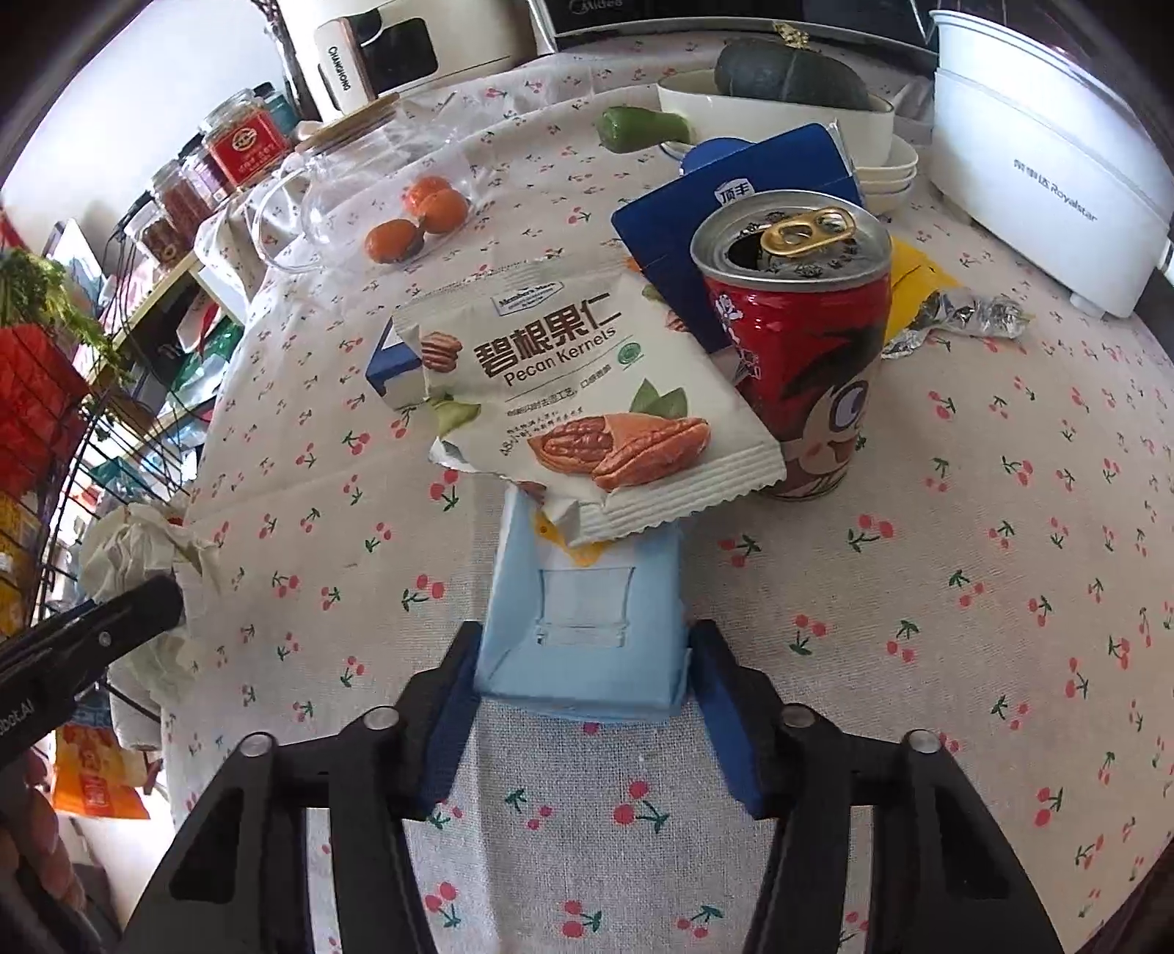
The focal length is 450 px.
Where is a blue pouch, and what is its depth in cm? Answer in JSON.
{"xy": [585, 637], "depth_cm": 9.8}
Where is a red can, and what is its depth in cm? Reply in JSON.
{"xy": [792, 266], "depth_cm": 7.8}
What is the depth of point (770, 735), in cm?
7.1
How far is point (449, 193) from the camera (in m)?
0.257
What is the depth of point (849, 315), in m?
0.073
